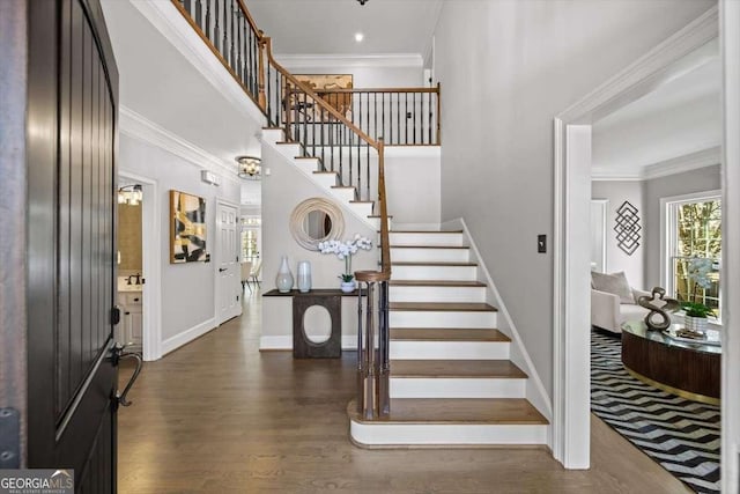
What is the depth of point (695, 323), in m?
3.320
